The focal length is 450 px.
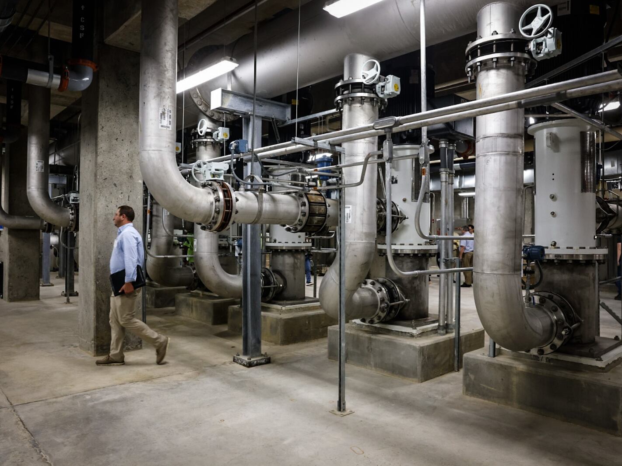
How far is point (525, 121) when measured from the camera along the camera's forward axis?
492cm

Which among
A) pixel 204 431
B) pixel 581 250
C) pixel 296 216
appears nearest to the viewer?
pixel 204 431

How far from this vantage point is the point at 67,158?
1032cm

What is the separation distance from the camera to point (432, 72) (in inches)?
191

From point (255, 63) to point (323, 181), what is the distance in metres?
1.52

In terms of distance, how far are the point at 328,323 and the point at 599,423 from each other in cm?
315

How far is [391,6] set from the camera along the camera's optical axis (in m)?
3.17

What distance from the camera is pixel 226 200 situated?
331cm

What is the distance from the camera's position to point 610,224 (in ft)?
14.8

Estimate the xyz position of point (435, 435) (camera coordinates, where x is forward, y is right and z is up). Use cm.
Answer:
(276, 76, -124)

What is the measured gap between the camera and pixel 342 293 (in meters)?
3.08

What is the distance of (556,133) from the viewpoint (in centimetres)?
338

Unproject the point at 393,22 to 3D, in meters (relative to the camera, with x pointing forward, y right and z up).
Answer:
(3.24, 0.59, 1.51)

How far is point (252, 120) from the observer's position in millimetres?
4063

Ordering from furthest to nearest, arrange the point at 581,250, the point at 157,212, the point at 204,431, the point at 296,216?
the point at 157,212 > the point at 296,216 > the point at 581,250 > the point at 204,431

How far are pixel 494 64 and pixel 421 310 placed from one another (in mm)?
2534

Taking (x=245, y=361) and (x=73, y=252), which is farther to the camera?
(x=73, y=252)

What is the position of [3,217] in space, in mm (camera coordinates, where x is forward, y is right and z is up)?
(7910, -5416, 273)

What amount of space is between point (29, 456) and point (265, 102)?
3393mm

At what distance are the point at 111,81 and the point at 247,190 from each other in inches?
82.6

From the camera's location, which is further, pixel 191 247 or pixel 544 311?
pixel 191 247

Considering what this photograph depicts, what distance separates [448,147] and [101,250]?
11.7 feet

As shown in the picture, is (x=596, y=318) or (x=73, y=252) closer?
(x=596, y=318)
